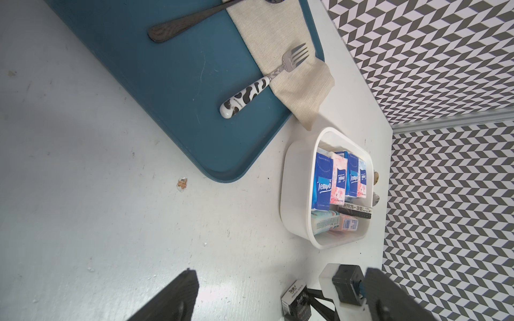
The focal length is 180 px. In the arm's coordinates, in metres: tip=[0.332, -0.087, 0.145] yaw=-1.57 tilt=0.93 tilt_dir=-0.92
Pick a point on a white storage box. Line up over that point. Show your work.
White storage box: at (289, 194)
Going straight down, the gripper lands at: (177, 225)
Error right in the image ≈ 0.144 m
Error up in the image ≈ 0.021 m
Image right, in the arm's axes = (cos(yaw), sin(yaw)) = (cos(-1.57), sin(-1.57)) = (0.001, -1.000)
Image up, in the arm's axes = (-sin(yaw), cos(yaw)) = (1.000, 0.001)
Move = error right * image right + error up * image up = 0.144 * (0.001, -1.000) + 0.021 * (1.000, 0.001) = (0.021, -0.144) m
Target = tip + move = (0.332, -0.087) + (0.021, -0.144) = (0.353, -0.231) m
Distance to move = sqrt(0.021^2 + (-0.144)^2) = 0.146 m
Lined up before the move (within 0.02 m)? 0.146 >= 0.02, so no
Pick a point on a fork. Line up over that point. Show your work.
Fork: at (267, 80)
Going straight down, the gripper lands at: (177, 225)
Error right in the image ≈ 0.101 m
Error up in the image ≈ 0.166 m
Image right, in the arm's axes = (cos(yaw), sin(yaw)) = (cos(-1.57), sin(-1.57)) = (0.001, -1.000)
Image up, in the arm's axes = (-sin(yaw), cos(yaw)) = (1.000, 0.001)
Move = error right * image right + error up * image up = 0.101 * (0.001, -1.000) + 0.166 * (1.000, 0.001) = (0.166, -0.101) m
Target = tip + move = (0.332, -0.087) + (0.166, -0.101) = (0.498, -0.188) m
Distance to move = sqrt(0.166^2 + (-0.101)^2) = 0.194 m
Lined up before the move (within 0.02 m)? 0.194 >= 0.02, so no
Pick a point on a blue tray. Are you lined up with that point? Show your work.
Blue tray: at (172, 97)
Going straight down, the gripper lands at: (177, 225)
Error right in the image ≈ -0.009 m
Error up in the image ≈ 0.119 m
Image right, in the arm's axes = (cos(yaw), sin(yaw)) = (cos(-1.57), sin(-1.57)) = (0.001, -1.000)
Image up, in the arm's axes = (-sin(yaw), cos(yaw)) = (1.000, 0.001)
Move = error right * image right + error up * image up = -0.009 * (0.001, -1.000) + 0.119 * (1.000, 0.001) = (0.119, 0.009) m
Target = tip + move = (0.332, -0.087) + (0.119, 0.009) = (0.451, -0.078) m
Distance to move = sqrt(0.119^2 + 0.009^2) = 0.119 m
Lined up (within 0.02 m)? 0.119 >= 0.02, so no
